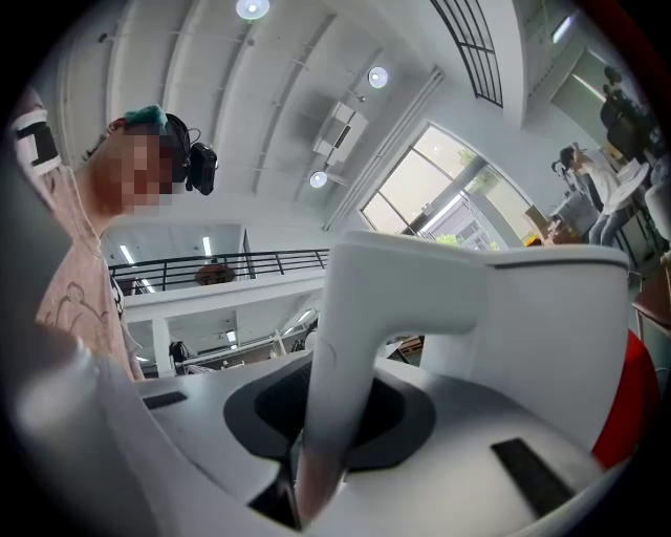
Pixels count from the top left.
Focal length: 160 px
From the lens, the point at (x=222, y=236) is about 170.5 inches away.
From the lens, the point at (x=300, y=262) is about 156.3 inches away.
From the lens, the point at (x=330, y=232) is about 204.8 inches away.
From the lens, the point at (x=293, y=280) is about 128.1 inches away.
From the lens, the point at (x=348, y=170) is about 170.2 inches away.
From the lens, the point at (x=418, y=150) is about 128.8 inches away.
